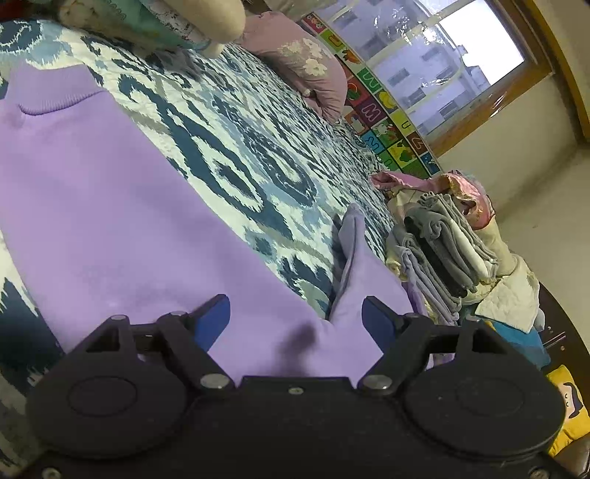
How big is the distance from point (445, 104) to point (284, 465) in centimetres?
201.2

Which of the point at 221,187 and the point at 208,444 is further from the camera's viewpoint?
the point at 221,187

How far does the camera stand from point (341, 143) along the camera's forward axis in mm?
1166

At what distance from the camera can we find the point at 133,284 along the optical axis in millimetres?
109

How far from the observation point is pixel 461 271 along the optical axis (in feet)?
1.715

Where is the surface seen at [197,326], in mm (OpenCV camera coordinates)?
(-39, 35, 99)

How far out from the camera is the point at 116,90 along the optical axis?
0.168 meters

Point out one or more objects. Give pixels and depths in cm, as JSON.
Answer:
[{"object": "blue-and-white patterned bedspread", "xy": [236, 155], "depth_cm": 27.4}, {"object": "pink pillow", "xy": [305, 70], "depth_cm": 98.5}, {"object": "lilac sweatshirt", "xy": [110, 206], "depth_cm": 11.3}]

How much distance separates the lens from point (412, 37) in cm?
129.5

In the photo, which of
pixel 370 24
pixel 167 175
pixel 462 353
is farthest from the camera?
pixel 370 24

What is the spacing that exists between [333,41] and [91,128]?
168.8cm

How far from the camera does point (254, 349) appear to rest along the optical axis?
14.6 centimetres

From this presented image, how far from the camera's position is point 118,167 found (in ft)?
0.403

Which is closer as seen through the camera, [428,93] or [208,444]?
[208,444]

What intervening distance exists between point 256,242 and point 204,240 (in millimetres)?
65

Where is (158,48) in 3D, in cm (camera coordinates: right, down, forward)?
(-18.7, -25.5, 27.2)

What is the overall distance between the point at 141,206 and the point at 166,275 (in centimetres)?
3.9

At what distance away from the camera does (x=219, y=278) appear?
0.495 ft
